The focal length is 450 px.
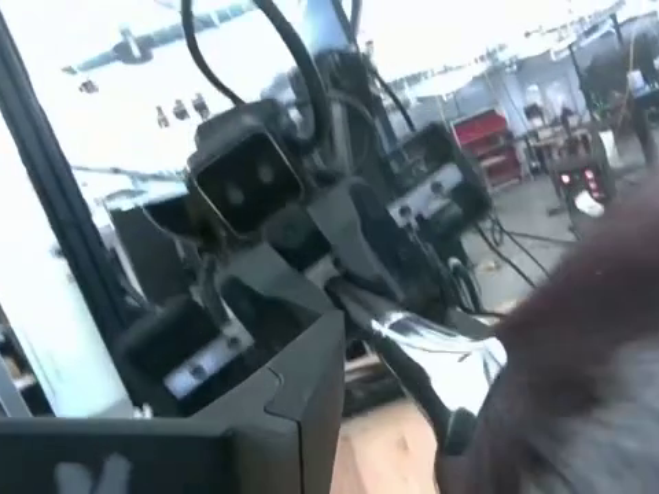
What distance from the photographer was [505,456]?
7.1 cm

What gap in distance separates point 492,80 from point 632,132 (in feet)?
4.141

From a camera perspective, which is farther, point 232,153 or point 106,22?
point 106,22

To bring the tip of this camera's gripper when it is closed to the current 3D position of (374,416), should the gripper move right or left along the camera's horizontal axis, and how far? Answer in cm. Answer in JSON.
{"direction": "right", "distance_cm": 3.7}

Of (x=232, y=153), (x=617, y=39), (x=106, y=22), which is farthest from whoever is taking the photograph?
(x=617, y=39)

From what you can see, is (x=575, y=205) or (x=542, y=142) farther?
(x=542, y=142)

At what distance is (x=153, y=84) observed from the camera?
3393mm

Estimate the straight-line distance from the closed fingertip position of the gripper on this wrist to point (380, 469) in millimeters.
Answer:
375

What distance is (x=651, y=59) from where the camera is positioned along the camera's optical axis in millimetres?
3558

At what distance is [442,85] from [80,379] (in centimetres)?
385.1

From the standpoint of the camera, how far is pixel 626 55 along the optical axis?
3.577m

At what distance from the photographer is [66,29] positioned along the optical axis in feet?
9.886

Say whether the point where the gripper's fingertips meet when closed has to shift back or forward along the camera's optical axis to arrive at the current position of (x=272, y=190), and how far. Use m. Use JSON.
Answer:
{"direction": "forward", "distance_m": 0.102}

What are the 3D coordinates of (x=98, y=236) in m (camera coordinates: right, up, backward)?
(-0.268, 0.012, -0.530)

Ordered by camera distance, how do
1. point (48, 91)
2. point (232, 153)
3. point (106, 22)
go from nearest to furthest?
point (232, 153), point (106, 22), point (48, 91)

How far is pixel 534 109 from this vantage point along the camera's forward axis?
12.122ft

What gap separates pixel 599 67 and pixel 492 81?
2.938 ft

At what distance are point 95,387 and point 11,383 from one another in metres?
0.607

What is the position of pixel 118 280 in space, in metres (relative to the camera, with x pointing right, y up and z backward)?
(-0.247, -0.040, -0.534)

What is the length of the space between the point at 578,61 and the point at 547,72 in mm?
273

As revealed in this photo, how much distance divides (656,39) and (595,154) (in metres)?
1.099

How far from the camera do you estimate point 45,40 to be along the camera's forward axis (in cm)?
302.5

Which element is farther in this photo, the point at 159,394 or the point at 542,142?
the point at 542,142

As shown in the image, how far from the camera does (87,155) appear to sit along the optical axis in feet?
11.235

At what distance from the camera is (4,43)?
1.644ft

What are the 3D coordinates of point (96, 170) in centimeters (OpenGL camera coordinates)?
(-175.6, 57.6, -345.1)

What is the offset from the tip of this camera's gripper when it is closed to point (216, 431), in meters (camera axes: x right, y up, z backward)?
(-0.025, 0.005, 0.073)
